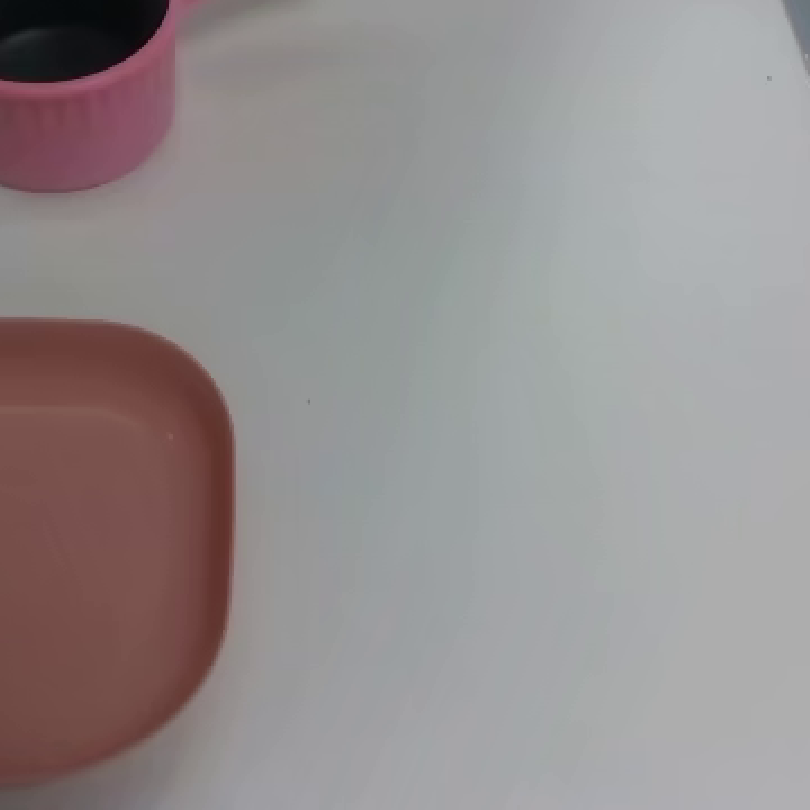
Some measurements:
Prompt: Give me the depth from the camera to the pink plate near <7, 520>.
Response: 394 millimetres

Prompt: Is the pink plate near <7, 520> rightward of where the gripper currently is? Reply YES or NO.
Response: NO

